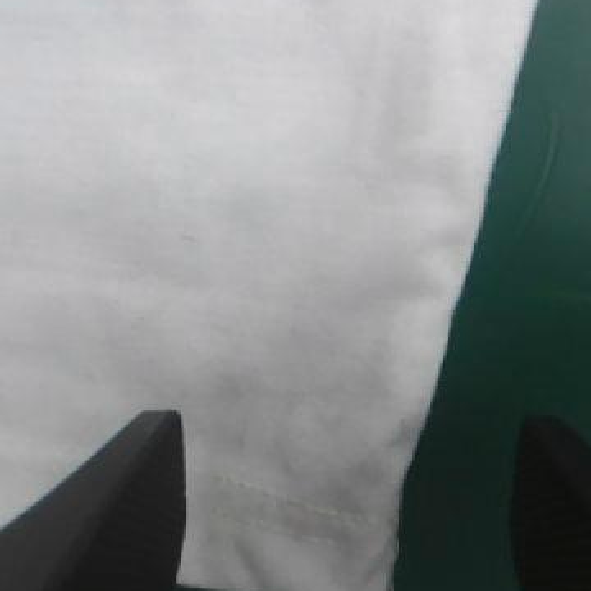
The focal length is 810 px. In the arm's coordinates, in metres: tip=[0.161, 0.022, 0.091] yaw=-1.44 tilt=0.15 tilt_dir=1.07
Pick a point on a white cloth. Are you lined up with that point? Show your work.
White cloth: at (153, 156)
Spot straight below the gripper: (356, 438)
Gap right in the image ≈ -0.036 m
Gap up in the image ≈ 0.044 m
Image right, in the arm's axes = (cos(yaw), sin(yaw)) = (cos(-1.44), sin(-1.44)) = (0.130, -0.991)
Image up, in the arm's axes = (-sin(yaw), cos(yaw)) = (0.991, 0.130)
Move = gap right × image right + gap up × image up = -0.036 × (0.130, -0.991) + 0.044 × (0.991, 0.130) = (0.039, 0.041) m
Target = tip + move = (0.161, 0.022) + (0.039, 0.041) = (0.200, 0.063) m
Distance to move = √(0.039² + 0.041²) = 0.057 m
Lined up (within 0.02 m)? 0.057 ≥ 0.02, so no
